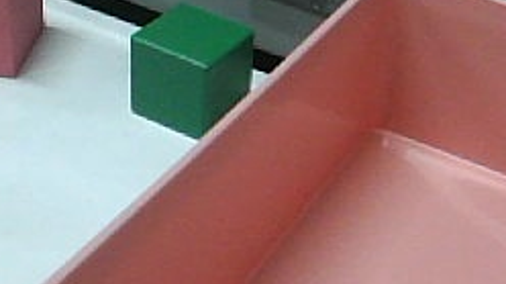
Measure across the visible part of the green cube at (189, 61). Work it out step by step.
Actual size ≈ 6.6 cm
Endpoints: (166, 124), (208, 13)
Apparent size = sqrt((208 - 166)^2 + (124 - 13)^2) = 119 px
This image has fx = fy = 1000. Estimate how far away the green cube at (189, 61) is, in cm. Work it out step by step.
Distance from the camera = focal length * actual size / apparent size = 1000 * 6.6 / 119 = 55.5 cm
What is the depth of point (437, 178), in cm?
55.4
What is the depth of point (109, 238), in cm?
33.9
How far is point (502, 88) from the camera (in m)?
0.538
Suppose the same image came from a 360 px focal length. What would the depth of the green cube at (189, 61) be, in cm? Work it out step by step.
Distance from the camera = focal length * actual size / apparent size = 360 * 6.6 / 119 = 20.0 cm
